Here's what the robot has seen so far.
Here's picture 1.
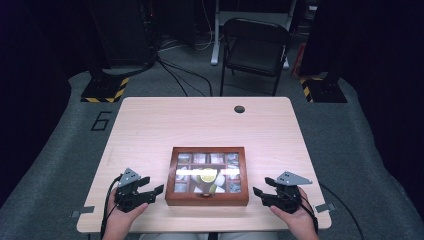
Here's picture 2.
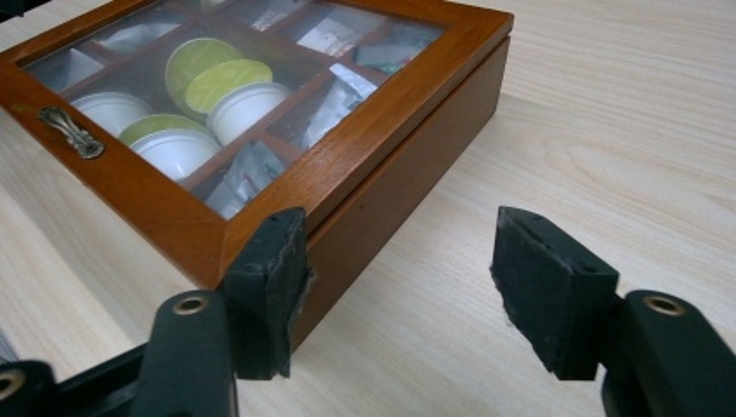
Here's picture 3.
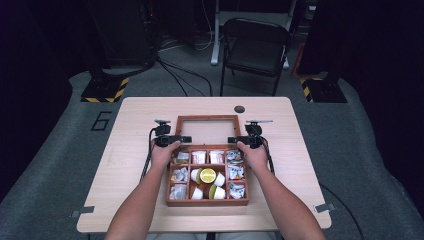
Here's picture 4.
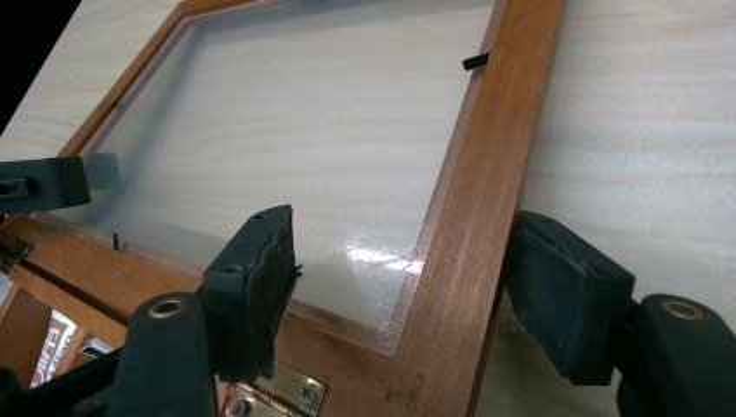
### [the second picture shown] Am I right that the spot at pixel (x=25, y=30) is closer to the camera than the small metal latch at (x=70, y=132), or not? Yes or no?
no

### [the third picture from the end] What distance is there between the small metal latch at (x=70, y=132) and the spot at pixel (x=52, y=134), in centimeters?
It comes to 1.9 centimeters.

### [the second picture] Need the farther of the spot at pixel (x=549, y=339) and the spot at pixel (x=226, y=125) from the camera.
The spot at pixel (x=226, y=125), it's more distant.

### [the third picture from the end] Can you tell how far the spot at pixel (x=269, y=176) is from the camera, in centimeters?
Looks like 15.3 centimeters.

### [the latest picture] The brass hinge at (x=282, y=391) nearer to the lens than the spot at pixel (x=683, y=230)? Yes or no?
yes

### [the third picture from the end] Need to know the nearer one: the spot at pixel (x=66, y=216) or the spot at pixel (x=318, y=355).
The closer one is the spot at pixel (x=318, y=355).

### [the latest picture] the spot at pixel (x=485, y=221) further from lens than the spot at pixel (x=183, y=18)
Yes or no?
no

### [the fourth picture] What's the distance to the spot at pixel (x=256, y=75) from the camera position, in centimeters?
Roughly 22.4 centimeters.

